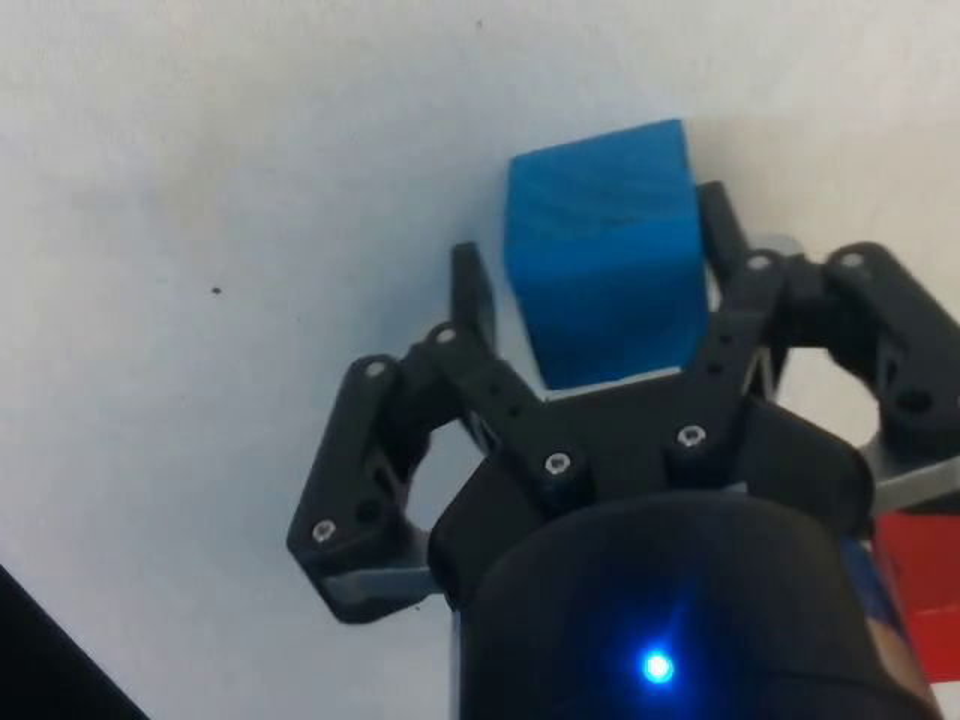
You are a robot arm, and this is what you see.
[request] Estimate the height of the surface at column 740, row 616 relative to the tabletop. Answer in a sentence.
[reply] It's 179 mm up.
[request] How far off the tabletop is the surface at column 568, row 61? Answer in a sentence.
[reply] Its height is 0 mm.
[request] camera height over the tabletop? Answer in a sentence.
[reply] It's 241 mm up.
